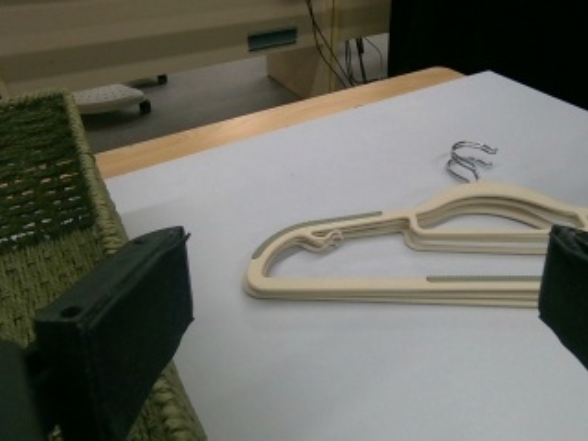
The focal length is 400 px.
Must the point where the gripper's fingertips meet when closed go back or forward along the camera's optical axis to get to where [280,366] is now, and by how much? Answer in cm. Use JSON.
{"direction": "forward", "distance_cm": 14.9}

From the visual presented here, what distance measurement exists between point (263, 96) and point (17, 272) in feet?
5.999

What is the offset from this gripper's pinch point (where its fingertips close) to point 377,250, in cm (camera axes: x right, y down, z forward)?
(5.4, 1.9, 22.7)

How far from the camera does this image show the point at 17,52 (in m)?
1.209

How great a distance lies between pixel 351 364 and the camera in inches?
10.24

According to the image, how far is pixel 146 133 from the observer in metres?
1.747

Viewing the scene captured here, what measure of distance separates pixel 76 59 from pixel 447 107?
1.211 metres

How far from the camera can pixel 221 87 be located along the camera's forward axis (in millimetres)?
2107

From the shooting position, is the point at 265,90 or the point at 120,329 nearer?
the point at 120,329

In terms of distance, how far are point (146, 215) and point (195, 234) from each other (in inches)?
2.25

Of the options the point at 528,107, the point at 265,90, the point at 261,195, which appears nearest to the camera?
the point at 261,195

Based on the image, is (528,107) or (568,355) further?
(528,107)

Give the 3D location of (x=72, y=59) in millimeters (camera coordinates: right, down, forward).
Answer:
(-684, -500, 1285)

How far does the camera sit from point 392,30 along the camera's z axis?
1456mm

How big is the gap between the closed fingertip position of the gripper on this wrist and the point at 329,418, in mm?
165

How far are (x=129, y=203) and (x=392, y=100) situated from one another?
0.379 metres

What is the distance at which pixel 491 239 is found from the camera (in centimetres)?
34.5

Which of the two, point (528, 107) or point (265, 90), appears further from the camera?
point (265, 90)

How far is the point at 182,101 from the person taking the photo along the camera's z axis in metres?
1.983

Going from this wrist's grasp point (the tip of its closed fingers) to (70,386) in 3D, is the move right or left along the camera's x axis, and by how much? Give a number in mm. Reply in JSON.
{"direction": "left", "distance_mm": 52}

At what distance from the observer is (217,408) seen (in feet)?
0.794

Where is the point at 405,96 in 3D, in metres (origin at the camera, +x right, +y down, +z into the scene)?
(0.165, -0.183, 0.577)

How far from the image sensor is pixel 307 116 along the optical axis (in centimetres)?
57.4

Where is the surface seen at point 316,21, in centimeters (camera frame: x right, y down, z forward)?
(9.5, -80.2, 159.5)

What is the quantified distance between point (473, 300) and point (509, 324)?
0.030m

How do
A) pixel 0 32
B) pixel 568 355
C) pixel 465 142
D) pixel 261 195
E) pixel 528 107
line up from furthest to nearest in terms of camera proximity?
pixel 0 32 > pixel 528 107 > pixel 465 142 > pixel 261 195 > pixel 568 355

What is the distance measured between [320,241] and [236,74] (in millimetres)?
2093
